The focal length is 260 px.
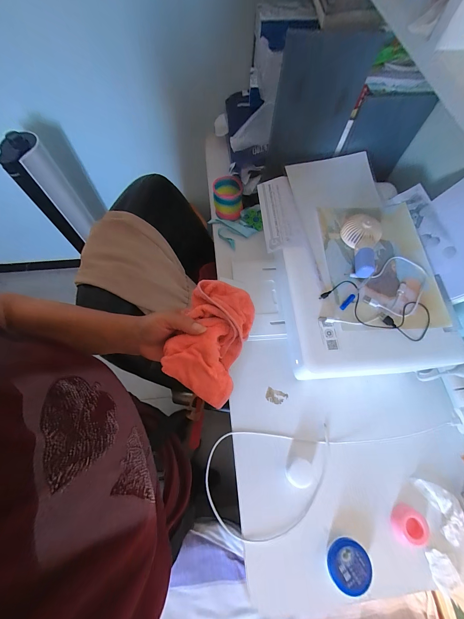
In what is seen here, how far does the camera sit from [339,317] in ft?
1.608

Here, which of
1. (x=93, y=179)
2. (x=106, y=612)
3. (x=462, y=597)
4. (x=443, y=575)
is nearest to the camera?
(x=106, y=612)

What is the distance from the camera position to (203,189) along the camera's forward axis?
110.6cm

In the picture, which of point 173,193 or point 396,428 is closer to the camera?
point 396,428

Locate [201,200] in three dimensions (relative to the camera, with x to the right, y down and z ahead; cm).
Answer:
(-13.7, -48.5, 115.8)

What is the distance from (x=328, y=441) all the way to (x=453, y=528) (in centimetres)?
25.8

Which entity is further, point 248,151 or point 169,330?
point 248,151

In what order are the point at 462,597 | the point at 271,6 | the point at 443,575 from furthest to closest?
the point at 271,6 > the point at 462,597 > the point at 443,575

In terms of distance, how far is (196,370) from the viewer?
32.1 centimetres

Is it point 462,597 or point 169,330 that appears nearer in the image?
point 169,330

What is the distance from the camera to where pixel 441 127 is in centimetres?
61.6

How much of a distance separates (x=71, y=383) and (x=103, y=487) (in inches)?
3.88

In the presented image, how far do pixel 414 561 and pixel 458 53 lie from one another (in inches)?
29.78

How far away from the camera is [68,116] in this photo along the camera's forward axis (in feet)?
2.867

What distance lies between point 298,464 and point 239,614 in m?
0.506

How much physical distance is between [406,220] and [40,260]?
1.731 metres

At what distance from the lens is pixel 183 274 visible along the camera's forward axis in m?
0.650

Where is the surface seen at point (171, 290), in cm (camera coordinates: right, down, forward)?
(-13.3, -4.3, 57.1)

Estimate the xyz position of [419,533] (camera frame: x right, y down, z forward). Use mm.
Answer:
(343, 410, 478)

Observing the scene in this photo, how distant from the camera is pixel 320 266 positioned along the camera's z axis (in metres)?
0.535

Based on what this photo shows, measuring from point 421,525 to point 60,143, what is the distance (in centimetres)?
150.0

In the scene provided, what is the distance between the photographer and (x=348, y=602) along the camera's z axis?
66.7 centimetres

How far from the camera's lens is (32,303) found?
1.230 ft
